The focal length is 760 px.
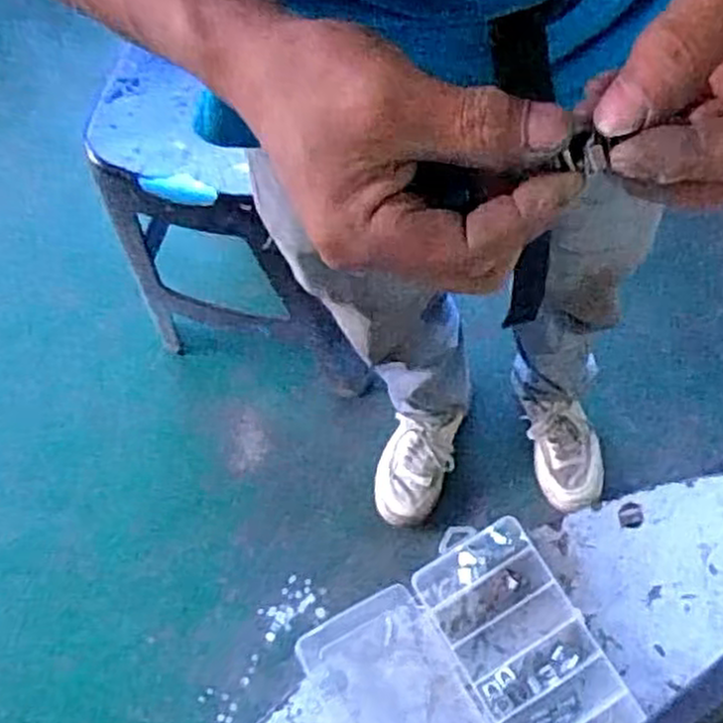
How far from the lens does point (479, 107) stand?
0.247 metres

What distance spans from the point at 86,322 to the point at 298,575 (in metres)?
0.656

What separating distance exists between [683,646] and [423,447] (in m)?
0.594

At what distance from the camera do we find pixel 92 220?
164.1 centimetres

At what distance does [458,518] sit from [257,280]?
1.681 feet

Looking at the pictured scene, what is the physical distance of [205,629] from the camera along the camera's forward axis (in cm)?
120.5

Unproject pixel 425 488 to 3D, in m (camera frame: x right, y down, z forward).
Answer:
(0.102, 0.197, 1.168)

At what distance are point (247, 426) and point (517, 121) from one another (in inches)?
43.52

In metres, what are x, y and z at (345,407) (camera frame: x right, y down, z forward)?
(-0.024, 0.077, 1.276)

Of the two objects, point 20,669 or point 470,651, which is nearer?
point 470,651

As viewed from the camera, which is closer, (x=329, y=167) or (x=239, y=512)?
(x=329, y=167)

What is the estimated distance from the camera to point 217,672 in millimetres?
1171

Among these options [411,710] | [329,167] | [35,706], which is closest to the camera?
[329,167]

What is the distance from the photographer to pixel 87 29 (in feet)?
6.218

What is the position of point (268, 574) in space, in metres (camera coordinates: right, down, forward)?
(-0.146, 0.342, 1.223)

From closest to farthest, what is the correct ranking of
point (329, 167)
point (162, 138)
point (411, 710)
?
point (329, 167) → point (411, 710) → point (162, 138)

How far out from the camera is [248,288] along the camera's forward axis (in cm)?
128.6

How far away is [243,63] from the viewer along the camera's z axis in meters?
0.275

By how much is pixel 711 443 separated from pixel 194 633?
892 mm

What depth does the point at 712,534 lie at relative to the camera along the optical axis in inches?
24.98

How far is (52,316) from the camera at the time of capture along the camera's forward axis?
1505 millimetres

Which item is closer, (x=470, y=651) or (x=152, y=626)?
(x=470, y=651)

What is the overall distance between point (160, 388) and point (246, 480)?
0.236m
